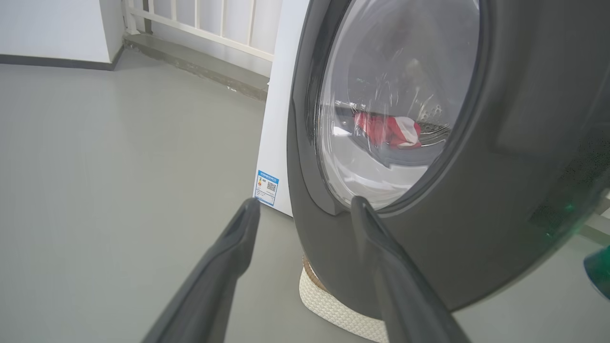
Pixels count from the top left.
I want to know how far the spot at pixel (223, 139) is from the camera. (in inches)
39.8
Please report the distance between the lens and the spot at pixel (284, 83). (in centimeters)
50.3
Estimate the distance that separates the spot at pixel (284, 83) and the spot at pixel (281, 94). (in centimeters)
2.7
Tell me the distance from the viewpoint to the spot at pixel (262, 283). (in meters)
0.562
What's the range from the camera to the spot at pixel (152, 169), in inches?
30.0
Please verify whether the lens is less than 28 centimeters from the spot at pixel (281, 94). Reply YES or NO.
NO
